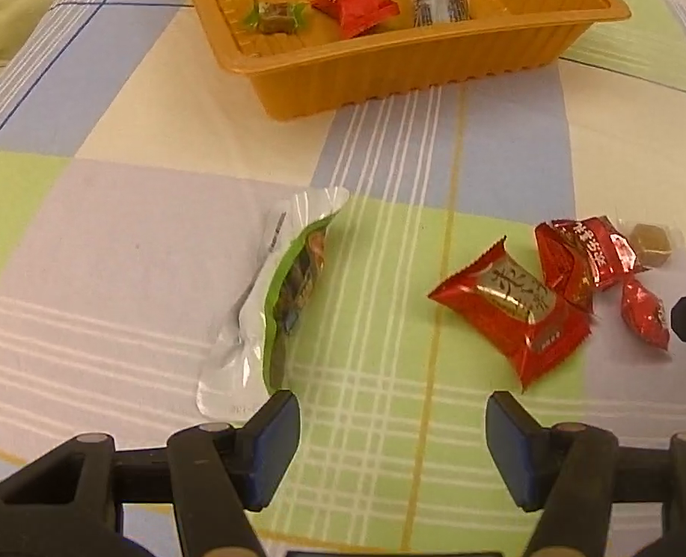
does the spot at (606, 271) sit closer to the lens than the spot at (456, 535) does
A. No B. Yes
Answer:
A
does the spot at (301, 451) sit closer to the lens than the spot at (494, 192) does
A. No B. Yes
Answer:
B
does the spot at (332, 407) sit closer to the lens than the spot at (183, 50) does
A. No B. Yes
Answer:
B
